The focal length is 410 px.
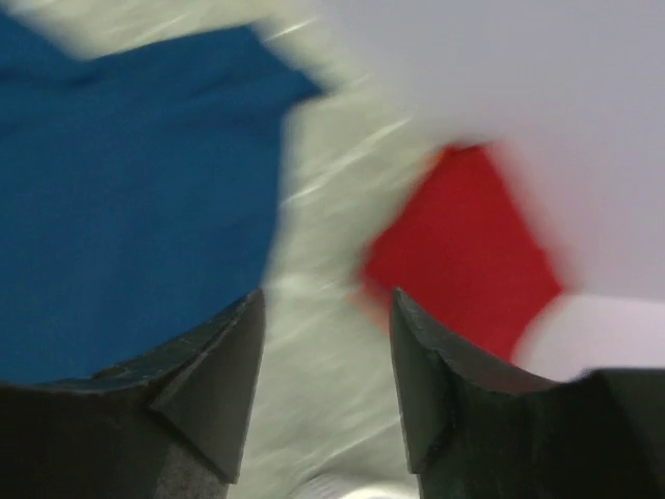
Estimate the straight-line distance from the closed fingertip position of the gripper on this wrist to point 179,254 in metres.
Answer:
0.268

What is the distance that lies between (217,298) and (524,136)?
13.22 inches

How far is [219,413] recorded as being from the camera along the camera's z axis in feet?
0.321

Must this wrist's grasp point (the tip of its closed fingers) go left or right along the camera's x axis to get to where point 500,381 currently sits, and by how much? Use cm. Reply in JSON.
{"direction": "right", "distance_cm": 3.2}

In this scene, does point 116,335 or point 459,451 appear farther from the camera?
point 116,335

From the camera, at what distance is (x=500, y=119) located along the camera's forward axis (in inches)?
15.52

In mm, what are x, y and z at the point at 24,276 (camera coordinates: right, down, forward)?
(-251, 23, 320)

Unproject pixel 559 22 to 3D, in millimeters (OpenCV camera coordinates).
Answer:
(157, -162, 290)

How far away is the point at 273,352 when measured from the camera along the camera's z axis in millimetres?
418

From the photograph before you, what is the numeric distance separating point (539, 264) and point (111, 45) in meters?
0.526

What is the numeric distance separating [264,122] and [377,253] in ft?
0.573

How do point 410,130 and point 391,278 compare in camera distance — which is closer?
point 391,278

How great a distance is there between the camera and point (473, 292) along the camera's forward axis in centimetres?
47.6

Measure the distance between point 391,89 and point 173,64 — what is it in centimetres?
22.2

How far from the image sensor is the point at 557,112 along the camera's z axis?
353mm

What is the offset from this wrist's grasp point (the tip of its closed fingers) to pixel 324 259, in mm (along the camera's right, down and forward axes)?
(-12, -6, 296)

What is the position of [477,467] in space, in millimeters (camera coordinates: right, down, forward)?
(21, 34, 62)

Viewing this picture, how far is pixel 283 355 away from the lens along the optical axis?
423 mm

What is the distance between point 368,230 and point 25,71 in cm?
34.1

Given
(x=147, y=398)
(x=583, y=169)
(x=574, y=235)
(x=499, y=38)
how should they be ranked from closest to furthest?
(x=147, y=398)
(x=499, y=38)
(x=583, y=169)
(x=574, y=235)

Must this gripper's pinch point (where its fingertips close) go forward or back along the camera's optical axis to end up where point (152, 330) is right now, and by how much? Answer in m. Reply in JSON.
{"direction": "forward", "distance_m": 0.214}

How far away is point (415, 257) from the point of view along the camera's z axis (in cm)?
43.4

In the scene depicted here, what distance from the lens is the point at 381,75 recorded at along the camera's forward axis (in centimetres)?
43.6

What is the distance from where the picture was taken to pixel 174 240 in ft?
1.225

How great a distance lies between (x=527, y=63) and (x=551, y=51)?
0.022m

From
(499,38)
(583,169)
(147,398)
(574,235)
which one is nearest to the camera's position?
(147,398)
